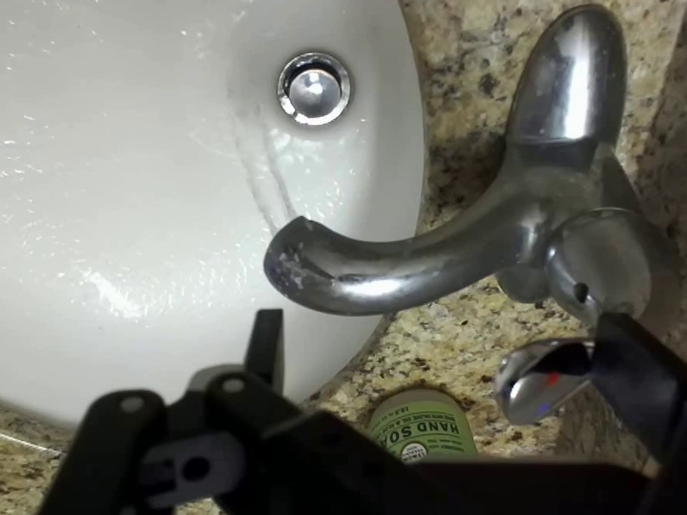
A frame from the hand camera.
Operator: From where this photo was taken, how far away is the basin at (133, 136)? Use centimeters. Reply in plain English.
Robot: About 40.3 cm from the camera.
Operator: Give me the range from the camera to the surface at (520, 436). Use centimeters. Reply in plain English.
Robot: The camera is 42.5 cm from the surface at (520, 436).
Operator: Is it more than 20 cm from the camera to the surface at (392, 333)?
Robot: yes
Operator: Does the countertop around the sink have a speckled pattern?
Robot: Yes, the countertop is speckled.
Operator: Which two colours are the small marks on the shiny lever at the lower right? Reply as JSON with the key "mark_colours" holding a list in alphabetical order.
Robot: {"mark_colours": ["blue", "red"]}
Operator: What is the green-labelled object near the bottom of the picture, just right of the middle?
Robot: A bottle of hand soap
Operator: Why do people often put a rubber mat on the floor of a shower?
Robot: It helps keep them from slipping on the wet surface.
